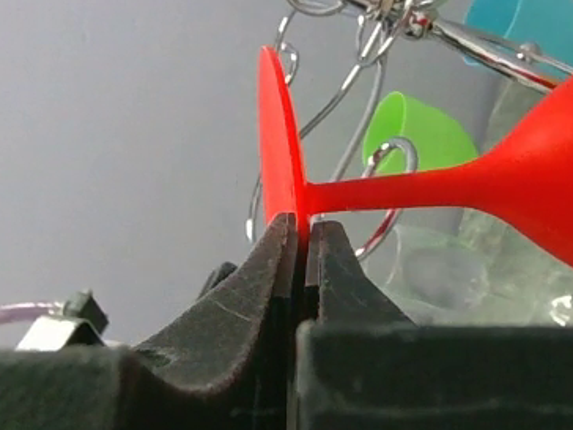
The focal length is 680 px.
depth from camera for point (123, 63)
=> From where the picture was taken, point (123, 63) is about 69.3 cm away.
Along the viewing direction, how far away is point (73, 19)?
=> As far as I can tell, point (73, 19) is 67.5 cm from the camera.
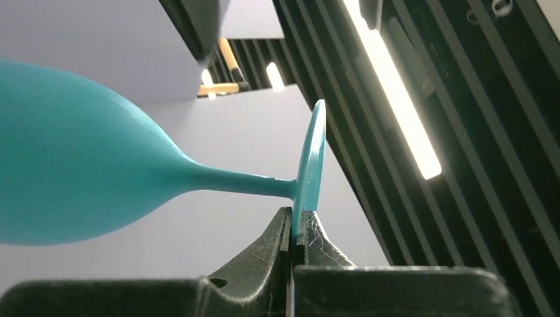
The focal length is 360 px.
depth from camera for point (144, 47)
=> From where the picture was taken, point (144, 47) is about 71.2 cm away.
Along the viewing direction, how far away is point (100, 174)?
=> As far as I can tell, point (100, 174) is 13.9 cm from the camera.
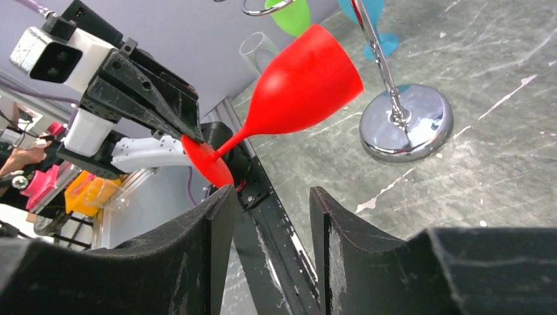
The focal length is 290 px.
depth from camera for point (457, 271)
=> From where the picture was taken, point (457, 271) is about 3.1 cm away.
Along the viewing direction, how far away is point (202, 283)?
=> As far as I can tell, point (202, 283) is 8.6 cm from the camera.
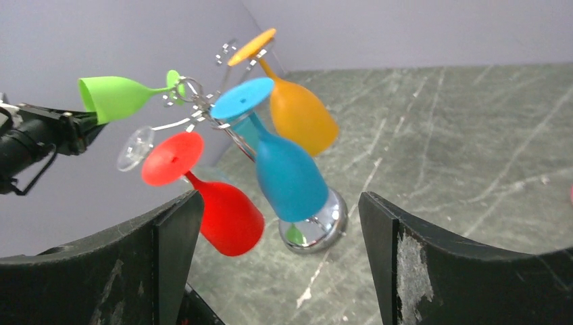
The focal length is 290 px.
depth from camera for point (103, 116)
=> From where the picture was taken, point (103, 116) is about 50.5 cm away.
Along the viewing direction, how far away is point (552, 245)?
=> As far as I can tell, point (552, 245) is 37.6 cm from the camera.
